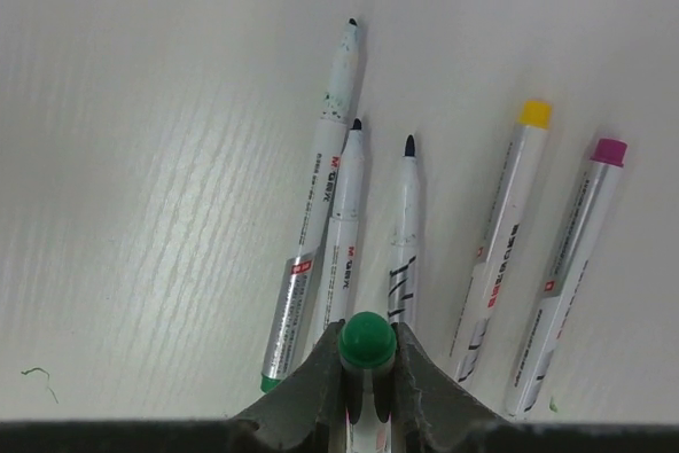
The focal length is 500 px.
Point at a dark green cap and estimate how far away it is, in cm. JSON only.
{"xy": [368, 341], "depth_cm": 10.8}
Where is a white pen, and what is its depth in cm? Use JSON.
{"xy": [332, 125], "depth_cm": 16.0}
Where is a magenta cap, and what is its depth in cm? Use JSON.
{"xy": [608, 154], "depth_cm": 15.8}
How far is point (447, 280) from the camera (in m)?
0.18
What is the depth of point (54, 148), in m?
0.17
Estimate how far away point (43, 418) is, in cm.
19.8
